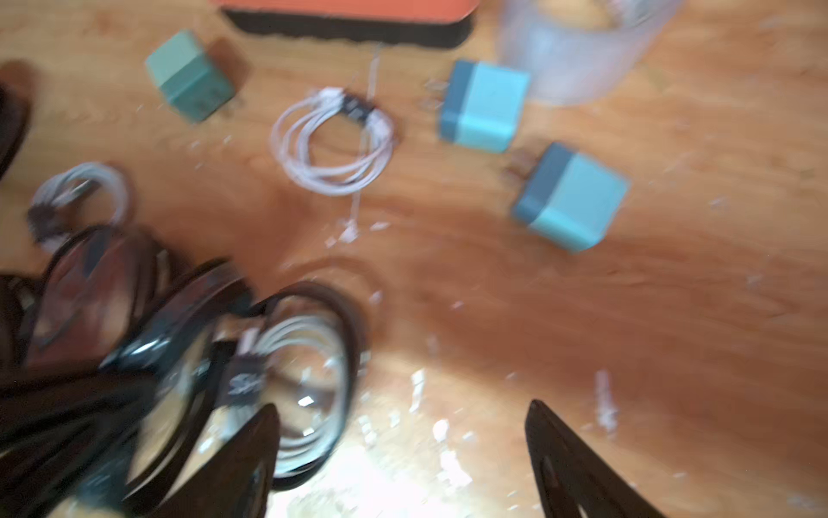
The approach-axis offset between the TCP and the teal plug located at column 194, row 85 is 16.9 cm.
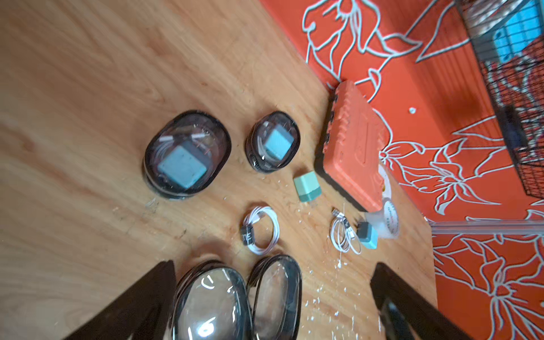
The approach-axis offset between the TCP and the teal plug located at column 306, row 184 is 22.4 cm.
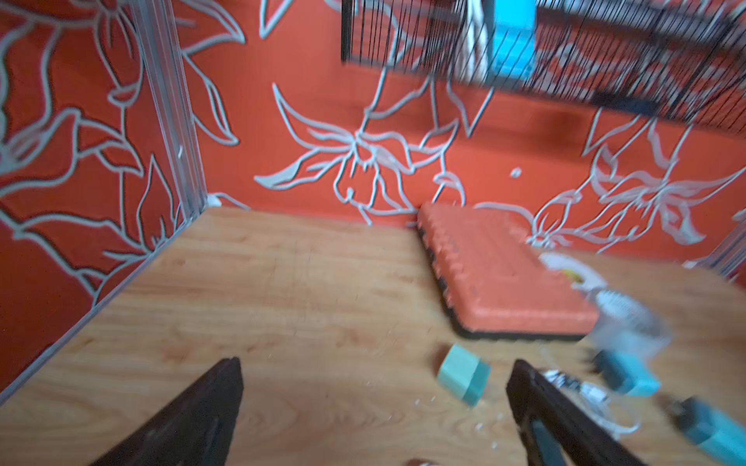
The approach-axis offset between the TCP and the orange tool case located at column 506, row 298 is 19.0 cm.
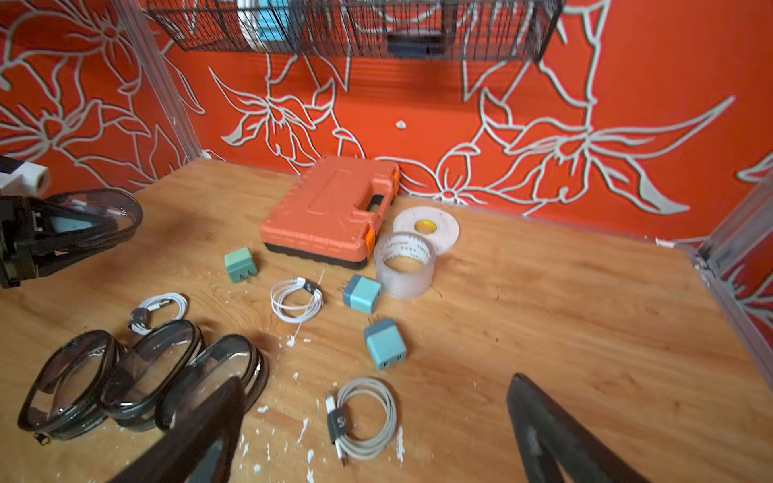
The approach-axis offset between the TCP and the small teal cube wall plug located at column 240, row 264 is 30.5 cm.
